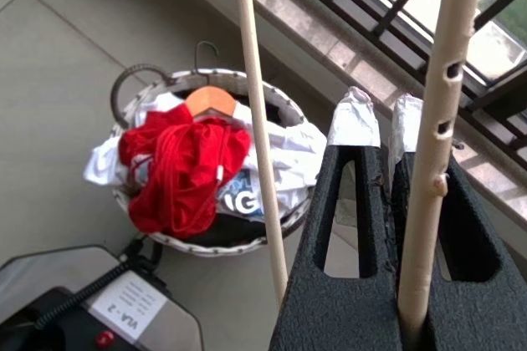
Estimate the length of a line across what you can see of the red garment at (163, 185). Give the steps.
Actual size ≈ 20.8 cm
Opposite edges: (141, 231), (197, 120)
Size in the image = √((197 − 141)² + (231 − 120)²) = 124 px
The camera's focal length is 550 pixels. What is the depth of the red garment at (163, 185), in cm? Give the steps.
Distance = focal length × actual size ÷ size in the image = 550 × 20.8 ÷ 124 = 92.3 cm
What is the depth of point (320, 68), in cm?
121.2
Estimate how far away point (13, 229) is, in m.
1.191
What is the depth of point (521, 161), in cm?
113.1
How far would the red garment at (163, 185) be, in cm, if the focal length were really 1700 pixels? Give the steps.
Distance = focal length × actual size ÷ size in the image = 1700 × 20.8 ÷ 124 = 285.2 cm
